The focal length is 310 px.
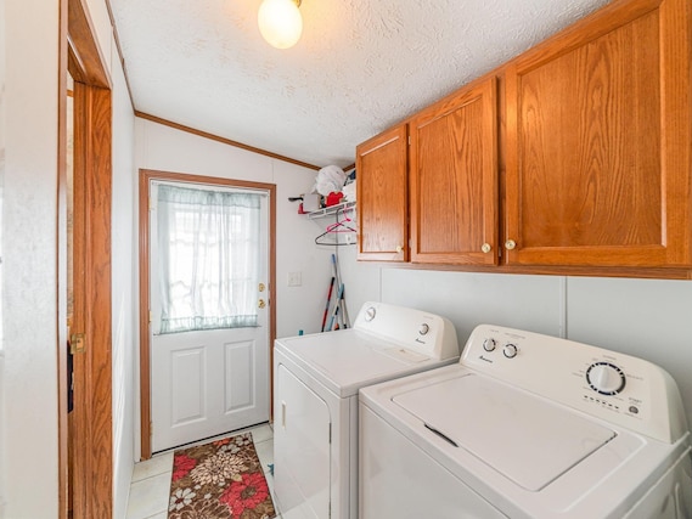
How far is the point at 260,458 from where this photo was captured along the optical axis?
2.35 metres

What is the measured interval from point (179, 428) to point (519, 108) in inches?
118

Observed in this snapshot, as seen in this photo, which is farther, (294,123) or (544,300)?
(294,123)

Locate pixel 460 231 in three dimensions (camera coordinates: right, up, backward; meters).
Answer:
(0.49, 0.12, -1.29)

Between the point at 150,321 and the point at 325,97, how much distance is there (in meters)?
2.02

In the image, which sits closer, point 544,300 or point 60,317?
point 60,317

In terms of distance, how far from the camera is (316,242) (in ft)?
9.73

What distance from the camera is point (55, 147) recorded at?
71cm

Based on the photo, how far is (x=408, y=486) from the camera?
939 millimetres

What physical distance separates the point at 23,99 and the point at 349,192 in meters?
1.80

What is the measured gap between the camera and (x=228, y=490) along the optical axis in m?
2.05

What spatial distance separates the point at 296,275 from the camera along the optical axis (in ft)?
9.45

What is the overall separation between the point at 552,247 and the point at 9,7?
52.9 inches

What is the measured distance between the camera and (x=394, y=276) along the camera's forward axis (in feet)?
7.42

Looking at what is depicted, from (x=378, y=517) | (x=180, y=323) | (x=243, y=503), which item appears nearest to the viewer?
(x=378, y=517)

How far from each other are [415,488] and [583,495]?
16.9 inches

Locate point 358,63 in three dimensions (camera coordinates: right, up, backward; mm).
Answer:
(60, 910, -1440)

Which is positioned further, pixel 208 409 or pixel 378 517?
pixel 208 409

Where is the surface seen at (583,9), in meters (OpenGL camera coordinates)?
(0.78, 0.82, -1.00)

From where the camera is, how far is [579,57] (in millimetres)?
920

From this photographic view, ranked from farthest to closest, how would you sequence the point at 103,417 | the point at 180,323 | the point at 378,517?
1. the point at 180,323
2. the point at 103,417
3. the point at 378,517

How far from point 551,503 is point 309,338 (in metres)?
1.41

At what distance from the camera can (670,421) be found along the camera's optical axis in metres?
0.84
